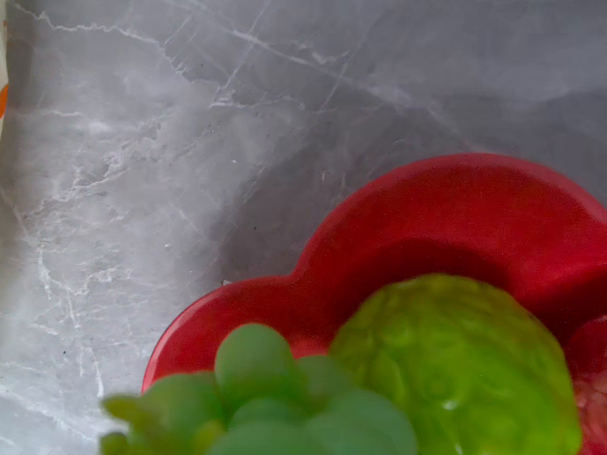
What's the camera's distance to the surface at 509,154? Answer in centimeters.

The camera is 15.9 cm from the surface at 509,154.

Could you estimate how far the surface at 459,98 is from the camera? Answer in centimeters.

Depth: 15.6 cm.

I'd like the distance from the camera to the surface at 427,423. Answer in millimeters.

The surface at 427,423 sits about 104 mm away.

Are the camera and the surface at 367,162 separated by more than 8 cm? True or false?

True.

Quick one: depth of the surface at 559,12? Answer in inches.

6.0 in.

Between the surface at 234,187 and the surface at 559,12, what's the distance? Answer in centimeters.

Somewhere around 13.5 cm.

